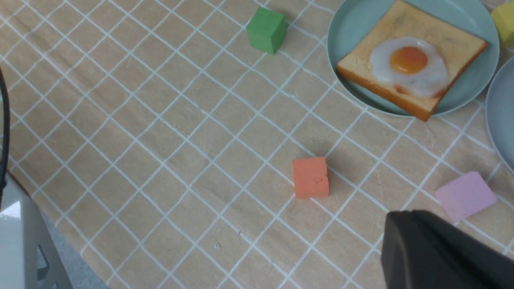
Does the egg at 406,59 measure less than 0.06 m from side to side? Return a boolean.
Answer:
false
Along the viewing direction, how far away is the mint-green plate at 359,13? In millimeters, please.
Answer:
Estimated at 457 mm.
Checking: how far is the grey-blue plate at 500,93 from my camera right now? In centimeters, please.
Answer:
It's roughly 39.9 cm from the lens.
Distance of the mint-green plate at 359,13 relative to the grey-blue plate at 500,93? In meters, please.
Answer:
0.186 m or so.
